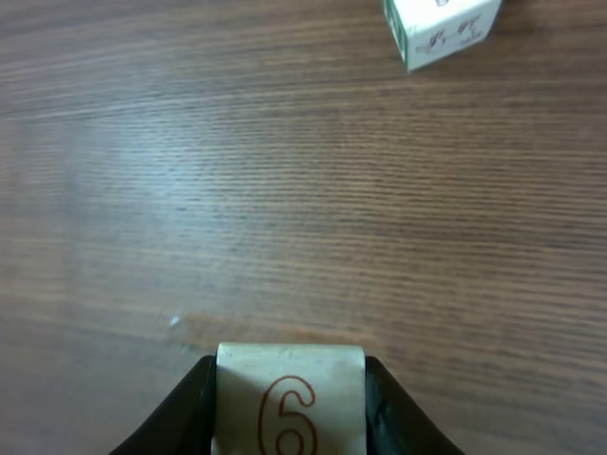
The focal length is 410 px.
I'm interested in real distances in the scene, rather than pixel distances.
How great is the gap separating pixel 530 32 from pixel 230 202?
0.132 m

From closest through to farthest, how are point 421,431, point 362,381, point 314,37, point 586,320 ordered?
point 421,431, point 362,381, point 586,320, point 314,37

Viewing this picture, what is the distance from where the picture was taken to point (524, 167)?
5.87 inches

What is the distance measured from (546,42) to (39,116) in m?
0.233

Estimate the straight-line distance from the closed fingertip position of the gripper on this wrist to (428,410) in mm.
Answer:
84

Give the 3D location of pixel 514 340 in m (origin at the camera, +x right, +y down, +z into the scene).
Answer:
(0.075, 0.040, 0.147)

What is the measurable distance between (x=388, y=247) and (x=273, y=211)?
49 mm

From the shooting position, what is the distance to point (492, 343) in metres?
0.149

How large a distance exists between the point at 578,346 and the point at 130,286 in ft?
0.595

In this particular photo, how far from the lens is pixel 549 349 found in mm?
145

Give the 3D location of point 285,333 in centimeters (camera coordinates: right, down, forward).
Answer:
(-0.8, 4.3, 16.9)

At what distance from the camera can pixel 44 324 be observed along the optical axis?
7.91 inches

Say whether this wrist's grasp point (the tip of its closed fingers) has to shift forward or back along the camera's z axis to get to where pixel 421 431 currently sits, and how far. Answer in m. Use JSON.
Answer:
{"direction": "back", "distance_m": 0.032}

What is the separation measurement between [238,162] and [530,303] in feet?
0.412

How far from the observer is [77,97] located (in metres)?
0.202

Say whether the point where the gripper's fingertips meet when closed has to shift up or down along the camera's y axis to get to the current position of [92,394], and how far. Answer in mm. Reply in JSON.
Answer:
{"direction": "down", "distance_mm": 46}

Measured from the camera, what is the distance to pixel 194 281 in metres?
0.181

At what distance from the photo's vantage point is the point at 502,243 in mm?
150

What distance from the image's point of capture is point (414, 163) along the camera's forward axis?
0.159 metres

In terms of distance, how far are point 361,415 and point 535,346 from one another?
9.4 centimetres

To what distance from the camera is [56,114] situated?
0.674 feet

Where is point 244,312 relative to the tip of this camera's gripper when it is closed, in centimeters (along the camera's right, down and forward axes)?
(-2.2, 0.2, 7.9)

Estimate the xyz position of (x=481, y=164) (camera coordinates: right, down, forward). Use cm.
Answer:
(6.6, -2.3, 15.3)

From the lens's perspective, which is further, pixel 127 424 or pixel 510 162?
pixel 127 424

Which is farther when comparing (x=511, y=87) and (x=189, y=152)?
(x=189, y=152)

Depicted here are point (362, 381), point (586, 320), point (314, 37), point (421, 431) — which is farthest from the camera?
point (314, 37)
